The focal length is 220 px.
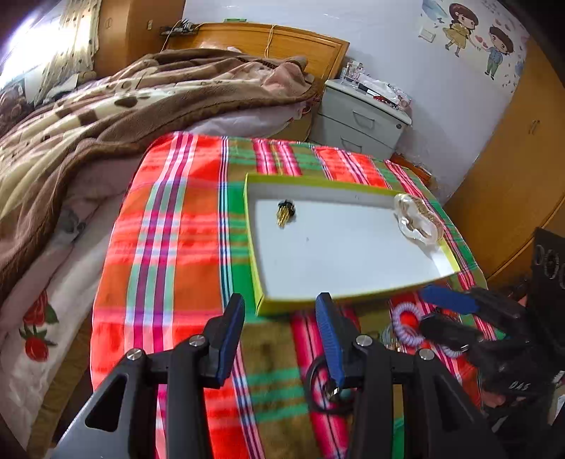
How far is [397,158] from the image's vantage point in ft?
3.305

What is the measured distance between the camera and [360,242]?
0.819 feet

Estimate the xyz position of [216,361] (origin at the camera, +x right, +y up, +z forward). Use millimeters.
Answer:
(-23, -43, 69)

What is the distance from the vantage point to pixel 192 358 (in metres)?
0.066

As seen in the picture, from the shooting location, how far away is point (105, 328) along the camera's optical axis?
12.4 cm

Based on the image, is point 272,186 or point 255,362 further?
point 272,186

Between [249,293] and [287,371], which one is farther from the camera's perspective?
[249,293]

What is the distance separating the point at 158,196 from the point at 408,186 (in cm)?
44.6

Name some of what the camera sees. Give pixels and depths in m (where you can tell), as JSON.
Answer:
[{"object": "grey nightstand", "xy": [360, 120], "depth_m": 0.776}, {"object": "brown patterned blanket", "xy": [106, 106]}, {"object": "wooden headboard", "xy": [261, 39]}, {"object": "cartoon couple sticker", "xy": [477, 39]}, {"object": "wooden wardrobe", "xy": [519, 148]}]

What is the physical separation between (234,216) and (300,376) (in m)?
0.171

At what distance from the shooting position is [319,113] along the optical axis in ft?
2.711

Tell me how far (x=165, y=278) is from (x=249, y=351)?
9.3 centimetres

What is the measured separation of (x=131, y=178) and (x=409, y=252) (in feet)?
1.580

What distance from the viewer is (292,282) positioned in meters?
0.196

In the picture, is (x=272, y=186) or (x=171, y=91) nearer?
(x=272, y=186)

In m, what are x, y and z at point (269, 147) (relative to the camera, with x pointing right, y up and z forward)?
(-0.016, 0.161, 0.342)

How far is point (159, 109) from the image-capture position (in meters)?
0.350

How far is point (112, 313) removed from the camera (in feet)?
0.439
